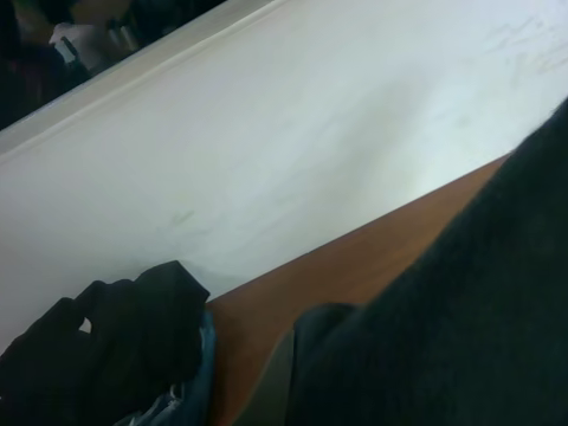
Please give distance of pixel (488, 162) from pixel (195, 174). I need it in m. The estimated distance from pixel (195, 174) to pixel (488, 162) is 0.471 m.
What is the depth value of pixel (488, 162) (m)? The depth at pixel (488, 162) is 0.619 m.
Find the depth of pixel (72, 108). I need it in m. From where the picture was taken, pixel (72, 108) is about 0.494 m away.
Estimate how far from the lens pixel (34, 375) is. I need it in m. Pixel (34, 375) lies at roughly 0.490 m from the camera.
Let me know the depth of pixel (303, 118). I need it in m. The range from the camera to pixel (303, 118) is 0.537 m.
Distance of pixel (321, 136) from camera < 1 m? yes
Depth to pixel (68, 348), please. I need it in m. Relative to the camera, pixel (68, 348) sits at a depth of 0.496 m.
